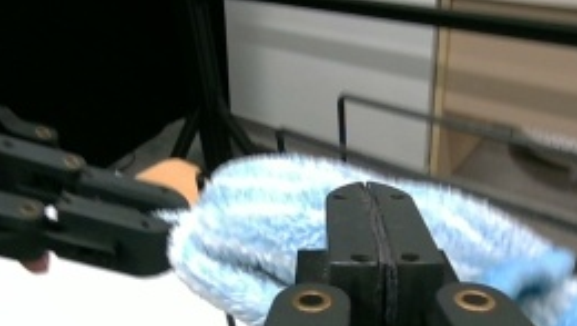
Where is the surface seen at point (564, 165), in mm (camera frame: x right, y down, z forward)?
(1039, 7, 1739)

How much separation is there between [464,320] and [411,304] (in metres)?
0.016

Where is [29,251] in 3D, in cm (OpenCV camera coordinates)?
(-8.4, 2.9, 16.2)

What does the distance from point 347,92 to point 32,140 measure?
1.550 m

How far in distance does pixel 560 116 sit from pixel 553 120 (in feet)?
0.072

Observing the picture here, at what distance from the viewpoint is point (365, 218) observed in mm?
96

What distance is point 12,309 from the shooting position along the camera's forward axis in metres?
0.526

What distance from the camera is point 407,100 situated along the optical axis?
1555mm

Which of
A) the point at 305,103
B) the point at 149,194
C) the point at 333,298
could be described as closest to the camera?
the point at 333,298

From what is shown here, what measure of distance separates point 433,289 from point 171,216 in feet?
0.384

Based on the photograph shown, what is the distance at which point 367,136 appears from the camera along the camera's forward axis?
1.726 m

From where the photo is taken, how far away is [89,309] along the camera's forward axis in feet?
1.685

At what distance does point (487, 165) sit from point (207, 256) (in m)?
1.811

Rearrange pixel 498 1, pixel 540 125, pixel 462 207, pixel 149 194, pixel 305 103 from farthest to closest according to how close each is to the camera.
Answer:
pixel 305 103 → pixel 540 125 → pixel 498 1 → pixel 149 194 → pixel 462 207

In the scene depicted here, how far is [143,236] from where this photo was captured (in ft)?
0.542

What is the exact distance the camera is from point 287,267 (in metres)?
0.152

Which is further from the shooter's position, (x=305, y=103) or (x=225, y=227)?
(x=305, y=103)

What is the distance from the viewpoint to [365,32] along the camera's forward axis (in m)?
1.549

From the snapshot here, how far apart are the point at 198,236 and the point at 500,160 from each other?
1.853m

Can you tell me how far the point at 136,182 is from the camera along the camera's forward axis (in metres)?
0.185

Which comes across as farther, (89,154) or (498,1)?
(89,154)

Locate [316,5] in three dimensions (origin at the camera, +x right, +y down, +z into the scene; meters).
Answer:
(0.074, -0.403, 1.259)

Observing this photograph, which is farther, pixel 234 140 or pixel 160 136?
pixel 160 136
